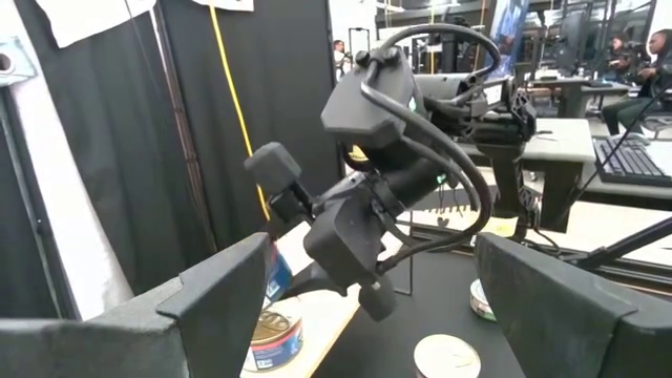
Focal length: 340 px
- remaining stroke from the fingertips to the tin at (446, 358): 27 cm
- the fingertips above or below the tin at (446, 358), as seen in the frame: Above
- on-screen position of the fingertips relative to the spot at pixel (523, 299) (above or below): Above
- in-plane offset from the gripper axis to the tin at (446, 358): Right: 14 cm / down: 32 cm
